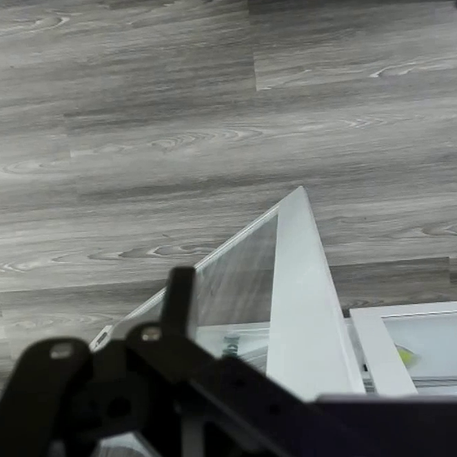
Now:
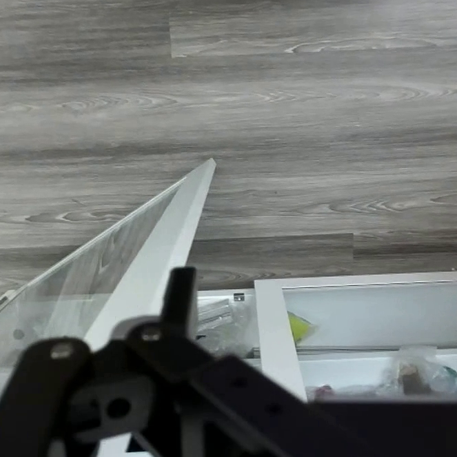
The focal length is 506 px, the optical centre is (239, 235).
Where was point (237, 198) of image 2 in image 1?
[325, 225]
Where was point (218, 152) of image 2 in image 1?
[305, 181]
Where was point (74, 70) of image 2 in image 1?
[163, 110]
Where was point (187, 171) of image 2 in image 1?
[276, 201]
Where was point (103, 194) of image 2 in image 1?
[192, 227]
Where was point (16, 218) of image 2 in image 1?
[110, 255]
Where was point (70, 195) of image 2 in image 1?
[161, 230]
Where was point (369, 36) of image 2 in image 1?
out of view
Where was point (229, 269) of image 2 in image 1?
hidden
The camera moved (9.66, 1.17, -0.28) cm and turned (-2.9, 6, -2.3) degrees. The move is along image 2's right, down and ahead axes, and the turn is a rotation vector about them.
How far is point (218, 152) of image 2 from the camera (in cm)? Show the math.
In image 1: (305, 181)
Lens distortion: small
Corrected for the turn = (305, 181) rotated by (2.9, -6, 2.3) degrees = (255, 157)
Disparity in x = 255 - 218 = 37 px
Pixels from centre = 255 - 239 = 16 px
Depth = (focal length × move right - pixels from centre × move ahead) / disparity = (506 × 9.66 - 16 × (-0.28)) / 37 = (4887.96 - (-4.48)) / 37 = 4892.44 / 37 = 132.2 cm
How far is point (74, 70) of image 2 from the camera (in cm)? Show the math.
In image 1: (163, 110)
Lens distortion: small
Corrected for the turn = (163, 110) rotated by (2.9, -6, 2.3) degrees = (112, 75)
Disparity in x = 112 - 74 = 38 px
Pixels from centre = 112 - 239 = -127 px
Depth = (focal length × move right - pixels from centre × move ahead) / disparity = (506 × 9.66 - (-127) × (-0.28)) / 38 = (4887.96 - 35.56) / 38 = 4852.4 / 38 = 127.7 cm
